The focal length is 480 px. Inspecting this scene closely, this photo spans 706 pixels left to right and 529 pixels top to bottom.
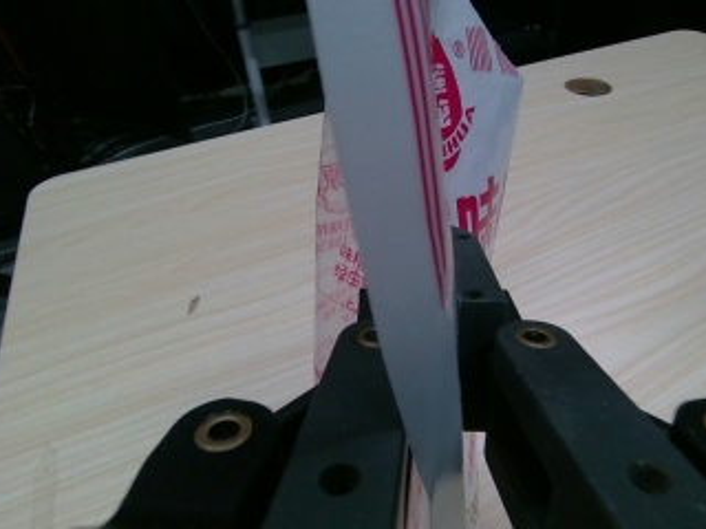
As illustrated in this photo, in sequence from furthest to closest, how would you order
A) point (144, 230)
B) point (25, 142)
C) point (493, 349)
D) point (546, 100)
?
point (25, 142), point (546, 100), point (144, 230), point (493, 349)

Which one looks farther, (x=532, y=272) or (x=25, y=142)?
(x=25, y=142)

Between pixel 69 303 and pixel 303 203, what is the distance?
0.561 ft

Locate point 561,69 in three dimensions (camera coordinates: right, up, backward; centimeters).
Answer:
(24.4, 22.9, -53.9)

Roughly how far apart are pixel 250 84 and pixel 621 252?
1.50 metres

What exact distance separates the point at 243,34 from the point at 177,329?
1.40 metres

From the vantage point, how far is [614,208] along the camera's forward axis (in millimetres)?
344

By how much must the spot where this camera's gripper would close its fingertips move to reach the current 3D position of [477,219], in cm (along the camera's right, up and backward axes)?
(1.6, 1.5, -2.7)

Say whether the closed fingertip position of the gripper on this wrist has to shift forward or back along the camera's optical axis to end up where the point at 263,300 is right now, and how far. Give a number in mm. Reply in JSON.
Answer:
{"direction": "forward", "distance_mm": 199}

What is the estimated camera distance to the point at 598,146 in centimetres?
40.8

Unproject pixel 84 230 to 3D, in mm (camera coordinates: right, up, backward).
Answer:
(-202, 26, -382)

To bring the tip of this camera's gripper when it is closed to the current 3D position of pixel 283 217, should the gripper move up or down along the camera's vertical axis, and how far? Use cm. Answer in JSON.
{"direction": "up", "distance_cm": 3.8}

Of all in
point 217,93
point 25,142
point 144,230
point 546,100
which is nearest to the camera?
point 144,230

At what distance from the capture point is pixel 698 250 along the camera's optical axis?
303mm

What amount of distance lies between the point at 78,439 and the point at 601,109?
0.50 m

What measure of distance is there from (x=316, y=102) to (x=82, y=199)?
1.56 m

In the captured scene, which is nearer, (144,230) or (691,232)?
(691,232)

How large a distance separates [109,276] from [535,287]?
283mm

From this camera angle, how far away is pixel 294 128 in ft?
1.57

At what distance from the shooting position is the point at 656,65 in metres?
0.53

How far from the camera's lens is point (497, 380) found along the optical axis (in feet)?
0.24

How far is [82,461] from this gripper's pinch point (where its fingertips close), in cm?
22.1

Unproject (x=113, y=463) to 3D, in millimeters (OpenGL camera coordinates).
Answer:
(-114, -96, -240)

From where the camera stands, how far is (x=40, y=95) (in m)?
1.59

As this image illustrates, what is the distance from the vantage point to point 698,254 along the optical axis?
30.1 cm

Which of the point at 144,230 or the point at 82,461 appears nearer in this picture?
the point at 82,461

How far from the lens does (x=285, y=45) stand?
1.55 metres
